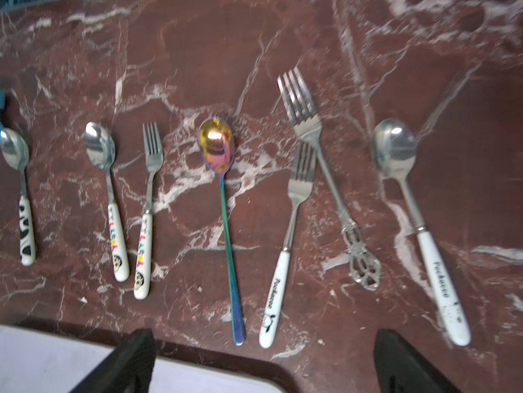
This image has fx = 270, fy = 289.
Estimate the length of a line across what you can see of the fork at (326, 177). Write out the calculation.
Real size ≈ 22.1 cm
Edge pixels: (284, 73), (373, 290)
Size in the image = sqrt((373 - 284)^2 + (290 - 73)^2) = 235 px
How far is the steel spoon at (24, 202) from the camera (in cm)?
35.3
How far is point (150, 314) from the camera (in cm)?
27.9
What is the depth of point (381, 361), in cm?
9.1
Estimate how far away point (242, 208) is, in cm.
27.5
